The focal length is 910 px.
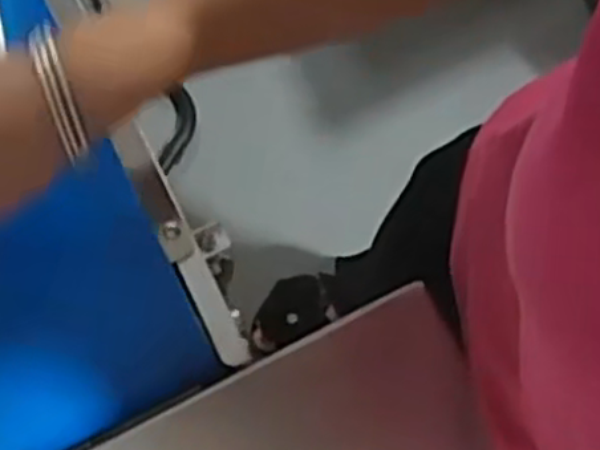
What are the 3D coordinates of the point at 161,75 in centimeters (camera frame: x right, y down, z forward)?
(-6.1, -6.6, 39.3)

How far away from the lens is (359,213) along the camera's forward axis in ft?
4.562

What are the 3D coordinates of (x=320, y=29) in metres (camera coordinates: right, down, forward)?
(0.009, -0.090, 0.413)

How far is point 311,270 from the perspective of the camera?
4.592 ft

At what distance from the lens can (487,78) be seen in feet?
4.320

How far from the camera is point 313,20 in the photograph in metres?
0.407

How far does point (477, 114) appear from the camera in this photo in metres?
1.341

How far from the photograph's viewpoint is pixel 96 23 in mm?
388

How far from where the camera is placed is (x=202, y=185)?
133.2 cm

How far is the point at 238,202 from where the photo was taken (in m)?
1.353

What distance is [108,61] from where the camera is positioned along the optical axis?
1.252 feet
